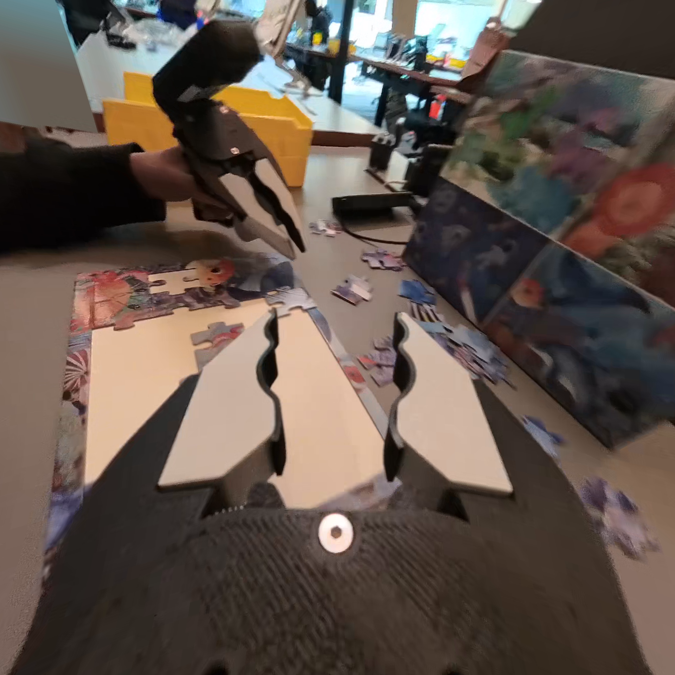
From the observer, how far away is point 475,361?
0.290 m

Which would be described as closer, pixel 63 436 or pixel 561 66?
pixel 63 436

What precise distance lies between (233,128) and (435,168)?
42.4cm

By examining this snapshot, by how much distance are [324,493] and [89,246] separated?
0.364 meters

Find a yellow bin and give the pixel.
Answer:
[255,120]

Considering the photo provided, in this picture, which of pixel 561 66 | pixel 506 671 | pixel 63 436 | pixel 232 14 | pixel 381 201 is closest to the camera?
pixel 506 671

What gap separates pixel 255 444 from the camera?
6.9 centimetres

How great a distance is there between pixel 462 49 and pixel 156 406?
6170mm

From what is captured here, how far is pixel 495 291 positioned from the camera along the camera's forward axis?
0.303m

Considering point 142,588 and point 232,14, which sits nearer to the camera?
point 142,588

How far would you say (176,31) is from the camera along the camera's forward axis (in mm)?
1399

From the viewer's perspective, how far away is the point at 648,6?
0.757ft

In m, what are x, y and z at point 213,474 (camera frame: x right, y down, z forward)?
(-0.027, 0.030, 0.063)

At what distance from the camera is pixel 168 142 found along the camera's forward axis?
408mm

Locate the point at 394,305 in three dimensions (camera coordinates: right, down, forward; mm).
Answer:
(67, -37, 333)

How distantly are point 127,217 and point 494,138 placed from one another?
0.407 metres

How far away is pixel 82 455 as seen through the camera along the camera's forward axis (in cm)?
18.1

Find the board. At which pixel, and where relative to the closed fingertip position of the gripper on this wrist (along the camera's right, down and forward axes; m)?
(146, 383), offset (-0.148, 0.050, 0.067)

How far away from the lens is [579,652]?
0.038 metres
